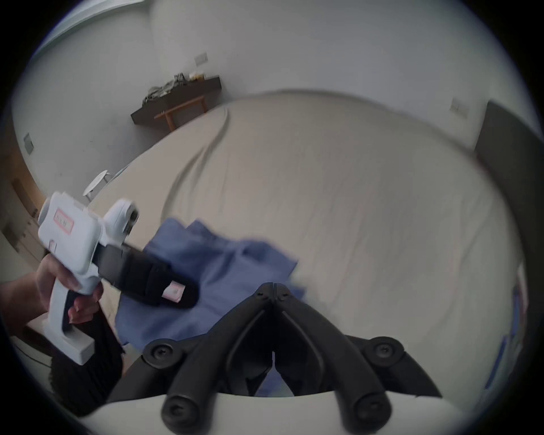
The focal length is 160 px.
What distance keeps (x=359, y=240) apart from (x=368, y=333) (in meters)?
0.135

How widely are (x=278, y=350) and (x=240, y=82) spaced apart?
1.681 metres

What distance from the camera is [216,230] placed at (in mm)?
261

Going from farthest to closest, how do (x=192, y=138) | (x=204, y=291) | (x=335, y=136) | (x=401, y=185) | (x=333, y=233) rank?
(x=192, y=138) > (x=335, y=136) > (x=401, y=185) > (x=333, y=233) > (x=204, y=291)

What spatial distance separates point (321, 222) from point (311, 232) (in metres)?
0.025

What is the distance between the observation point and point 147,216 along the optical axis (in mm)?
305

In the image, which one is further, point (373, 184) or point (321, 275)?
point (373, 184)

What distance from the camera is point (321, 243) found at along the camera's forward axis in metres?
0.228

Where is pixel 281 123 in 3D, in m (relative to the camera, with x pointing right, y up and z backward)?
(0.035, 0.347, -0.529)

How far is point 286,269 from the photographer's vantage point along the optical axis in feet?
0.663

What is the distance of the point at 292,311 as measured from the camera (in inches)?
2.91

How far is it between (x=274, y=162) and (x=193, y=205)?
20.7cm

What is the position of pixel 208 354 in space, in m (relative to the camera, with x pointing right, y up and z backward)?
(-0.023, -0.051, -0.043)

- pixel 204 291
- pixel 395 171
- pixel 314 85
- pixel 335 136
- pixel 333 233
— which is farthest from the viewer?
pixel 314 85

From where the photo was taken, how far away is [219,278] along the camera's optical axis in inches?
7.47

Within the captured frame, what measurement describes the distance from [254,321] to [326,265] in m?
0.162

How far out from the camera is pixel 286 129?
1.592ft

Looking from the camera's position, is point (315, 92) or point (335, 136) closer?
point (335, 136)

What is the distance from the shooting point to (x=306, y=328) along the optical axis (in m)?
0.061

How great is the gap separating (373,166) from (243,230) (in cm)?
33.5

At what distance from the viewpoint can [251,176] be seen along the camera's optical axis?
1.112ft

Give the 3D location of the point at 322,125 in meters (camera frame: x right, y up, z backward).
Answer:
(0.182, 0.332, -0.496)

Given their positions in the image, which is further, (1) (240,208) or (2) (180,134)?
(2) (180,134)
